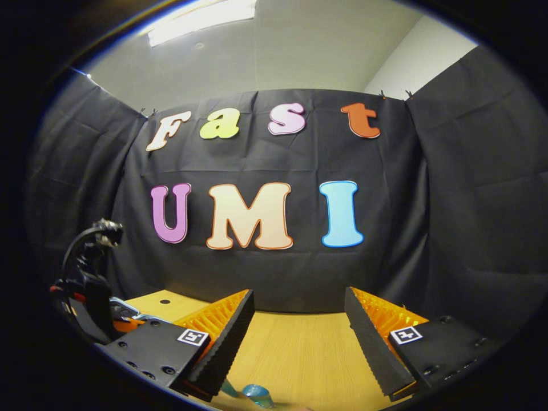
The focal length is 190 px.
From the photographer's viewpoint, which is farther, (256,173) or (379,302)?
(256,173)

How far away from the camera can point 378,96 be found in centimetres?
86.0

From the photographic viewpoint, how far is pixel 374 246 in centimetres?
67.7

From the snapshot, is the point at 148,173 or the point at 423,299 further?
the point at 148,173

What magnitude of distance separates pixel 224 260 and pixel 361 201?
26.00 inches

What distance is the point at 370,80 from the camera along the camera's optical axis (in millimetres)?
1632

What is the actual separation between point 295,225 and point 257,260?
0.750 feet

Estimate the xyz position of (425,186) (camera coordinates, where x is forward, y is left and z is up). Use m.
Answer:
(0.712, -0.780, 0.123)

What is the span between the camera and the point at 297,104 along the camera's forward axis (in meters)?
0.884

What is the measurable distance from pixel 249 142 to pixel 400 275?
3.450ft

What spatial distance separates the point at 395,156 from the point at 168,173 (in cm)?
118.9

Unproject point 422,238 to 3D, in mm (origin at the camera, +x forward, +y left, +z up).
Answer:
(686, -736, -190)

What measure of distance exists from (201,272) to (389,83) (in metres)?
2.361

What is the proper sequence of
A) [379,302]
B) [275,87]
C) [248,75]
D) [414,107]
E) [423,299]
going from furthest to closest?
1. [275,87]
2. [248,75]
3. [414,107]
4. [423,299]
5. [379,302]

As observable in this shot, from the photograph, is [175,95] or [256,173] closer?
[256,173]

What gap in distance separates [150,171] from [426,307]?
5.726 feet

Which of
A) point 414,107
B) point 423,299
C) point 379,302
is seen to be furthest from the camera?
point 414,107

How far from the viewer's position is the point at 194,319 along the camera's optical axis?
3.59 inches

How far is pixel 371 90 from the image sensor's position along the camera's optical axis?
1.639 meters

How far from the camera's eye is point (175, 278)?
0.767m

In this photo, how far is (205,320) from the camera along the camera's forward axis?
0.094 metres

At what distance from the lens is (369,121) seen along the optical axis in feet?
2.696

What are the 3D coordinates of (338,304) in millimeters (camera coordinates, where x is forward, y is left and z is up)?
(645, -260, -484)
